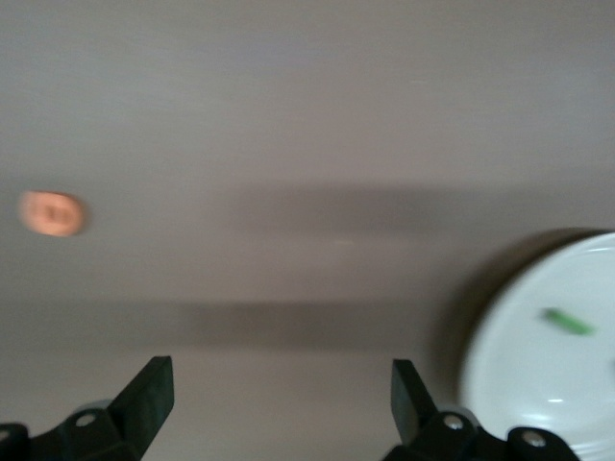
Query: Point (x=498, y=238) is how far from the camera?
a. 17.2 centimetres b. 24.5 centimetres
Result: b
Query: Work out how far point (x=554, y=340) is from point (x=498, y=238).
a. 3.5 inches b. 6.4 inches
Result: a
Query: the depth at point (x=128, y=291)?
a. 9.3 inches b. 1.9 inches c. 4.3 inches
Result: a
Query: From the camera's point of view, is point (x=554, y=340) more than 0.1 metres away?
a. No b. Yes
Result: b
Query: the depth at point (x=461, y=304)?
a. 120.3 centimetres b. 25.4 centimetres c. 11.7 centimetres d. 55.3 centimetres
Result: b
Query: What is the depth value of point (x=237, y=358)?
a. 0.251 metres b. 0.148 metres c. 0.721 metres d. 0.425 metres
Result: a
